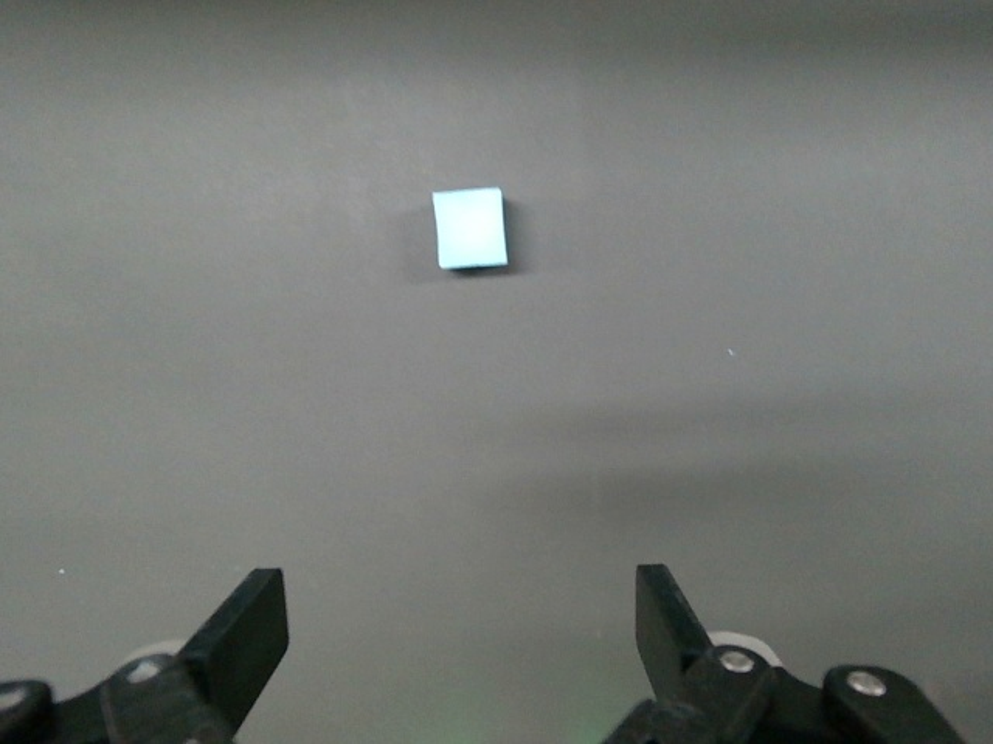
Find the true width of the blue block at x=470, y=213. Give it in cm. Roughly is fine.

I'd estimate 6 centimeters.

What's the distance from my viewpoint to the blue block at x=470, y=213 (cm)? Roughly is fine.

The camera is 51 centimeters from the blue block at x=470, y=213.

